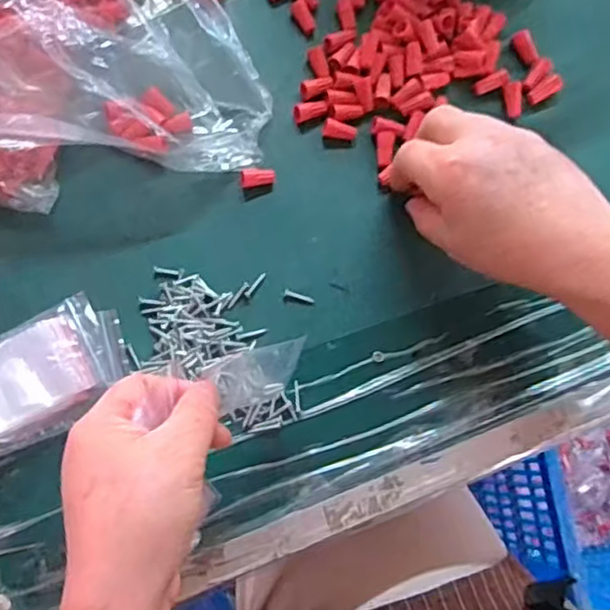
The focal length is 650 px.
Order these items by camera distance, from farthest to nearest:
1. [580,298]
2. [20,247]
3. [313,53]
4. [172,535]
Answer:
1. [313,53]
2. [20,247]
3. [580,298]
4. [172,535]

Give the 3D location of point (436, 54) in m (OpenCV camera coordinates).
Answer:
(0.088, -0.175, 0.480)

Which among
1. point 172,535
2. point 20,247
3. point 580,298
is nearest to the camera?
point 172,535

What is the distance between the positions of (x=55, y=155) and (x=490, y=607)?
1.353ft

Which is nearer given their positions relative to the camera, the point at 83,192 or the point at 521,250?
the point at 521,250

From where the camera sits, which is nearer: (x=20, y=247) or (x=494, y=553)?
(x=20, y=247)

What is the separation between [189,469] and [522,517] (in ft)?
2.599

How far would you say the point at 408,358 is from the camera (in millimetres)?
431

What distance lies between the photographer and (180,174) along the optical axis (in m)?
0.437

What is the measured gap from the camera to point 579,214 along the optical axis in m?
0.362

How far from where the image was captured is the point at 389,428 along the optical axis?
16.52 inches

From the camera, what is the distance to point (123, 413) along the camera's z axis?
0.996 ft

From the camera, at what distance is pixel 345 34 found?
47.4 centimetres

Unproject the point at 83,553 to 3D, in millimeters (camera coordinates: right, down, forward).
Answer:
(-92, 103, 259)

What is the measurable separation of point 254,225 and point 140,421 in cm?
18.1

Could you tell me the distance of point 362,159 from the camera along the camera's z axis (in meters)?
0.461

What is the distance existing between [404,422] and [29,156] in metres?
0.294

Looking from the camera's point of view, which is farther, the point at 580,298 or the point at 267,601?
the point at 267,601

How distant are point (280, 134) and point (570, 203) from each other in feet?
0.623

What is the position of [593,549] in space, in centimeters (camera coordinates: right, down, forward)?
(46.8, 40.9, 117.1)

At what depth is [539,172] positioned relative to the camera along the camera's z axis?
371 mm

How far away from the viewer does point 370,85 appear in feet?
1.522

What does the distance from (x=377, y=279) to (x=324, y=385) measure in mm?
79
